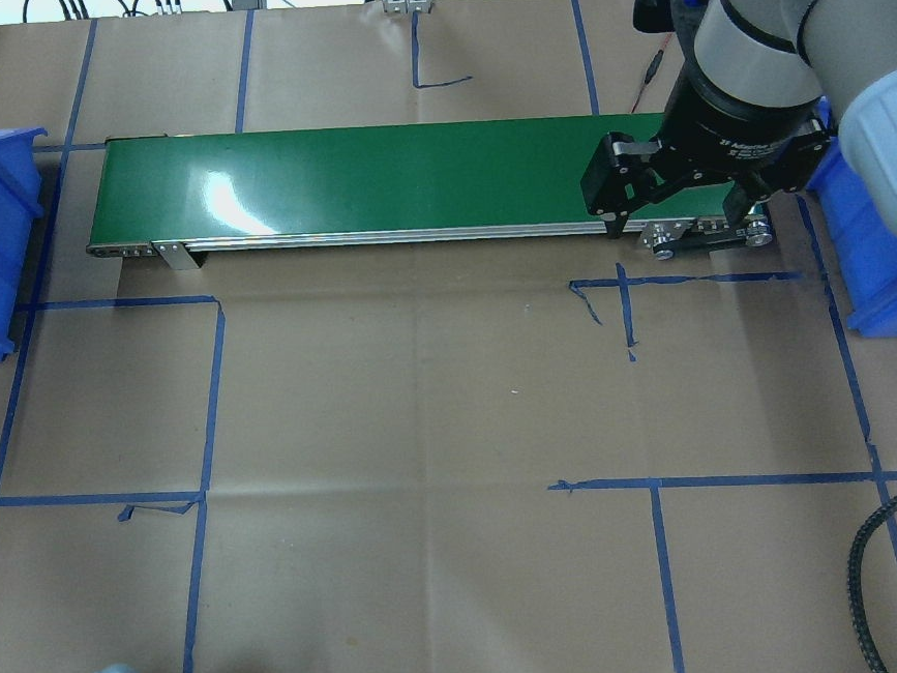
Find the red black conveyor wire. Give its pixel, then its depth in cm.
(649, 75), 99.6 cm
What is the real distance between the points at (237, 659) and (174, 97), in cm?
73.8
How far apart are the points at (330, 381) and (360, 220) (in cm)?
19.2
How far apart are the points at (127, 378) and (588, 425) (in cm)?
53.8
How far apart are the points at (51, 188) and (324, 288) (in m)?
0.41
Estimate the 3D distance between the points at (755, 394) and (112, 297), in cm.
77.3
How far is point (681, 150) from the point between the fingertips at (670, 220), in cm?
12.3
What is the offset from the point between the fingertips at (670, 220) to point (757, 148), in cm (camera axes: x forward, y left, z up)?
-14.3, 0.4, 2.4
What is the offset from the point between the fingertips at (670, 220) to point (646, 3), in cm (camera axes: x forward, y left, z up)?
-10.4, 5.4, 12.2
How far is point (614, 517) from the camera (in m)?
0.77
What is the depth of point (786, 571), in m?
0.74
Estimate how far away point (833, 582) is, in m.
0.73
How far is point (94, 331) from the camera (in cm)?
88.8
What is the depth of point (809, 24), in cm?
28.8
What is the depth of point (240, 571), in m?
0.76
